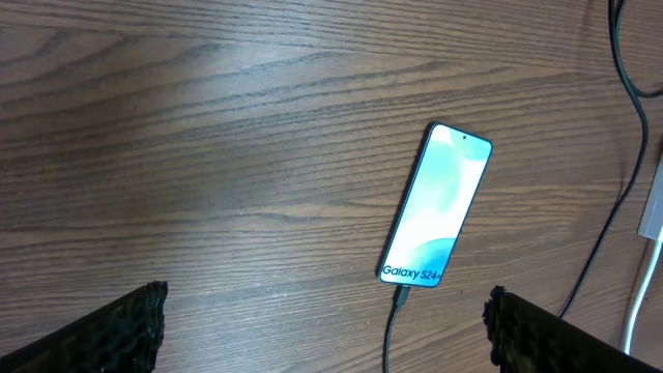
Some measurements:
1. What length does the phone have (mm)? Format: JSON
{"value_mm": 155}
